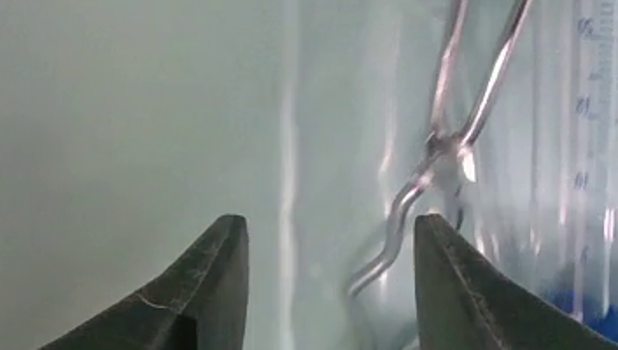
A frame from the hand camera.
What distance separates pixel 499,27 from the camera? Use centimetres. 20.3
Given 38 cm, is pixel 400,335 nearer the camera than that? Yes.
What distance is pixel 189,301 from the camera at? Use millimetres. 98
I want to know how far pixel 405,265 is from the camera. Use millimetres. 235
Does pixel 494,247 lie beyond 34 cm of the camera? No.
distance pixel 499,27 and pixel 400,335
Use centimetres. 10.3
